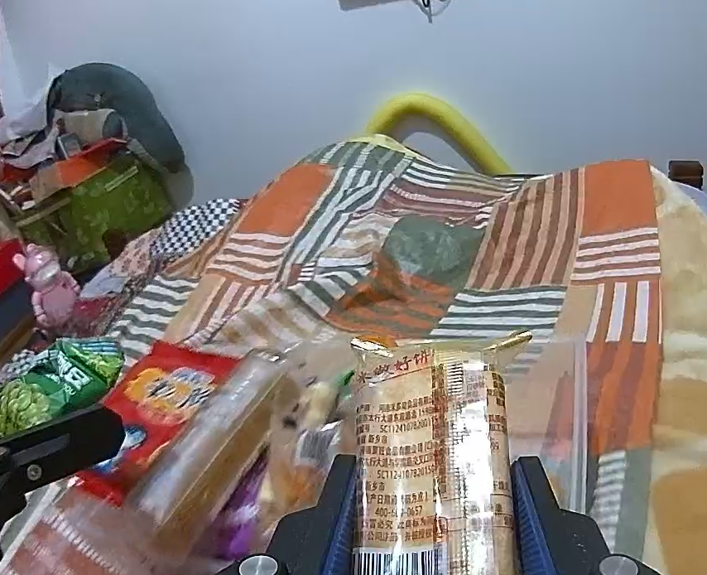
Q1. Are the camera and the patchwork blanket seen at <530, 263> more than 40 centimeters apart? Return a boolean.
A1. True

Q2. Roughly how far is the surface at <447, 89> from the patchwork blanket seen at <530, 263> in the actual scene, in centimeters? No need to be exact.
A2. ~108 centimeters.

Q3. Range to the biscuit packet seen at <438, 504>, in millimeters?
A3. ~96 millimeters.

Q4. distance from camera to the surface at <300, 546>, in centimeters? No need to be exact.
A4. ~8 centimeters.

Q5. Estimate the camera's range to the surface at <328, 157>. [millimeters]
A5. ~887 millimeters.

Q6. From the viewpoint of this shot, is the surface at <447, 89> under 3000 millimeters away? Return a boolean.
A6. True

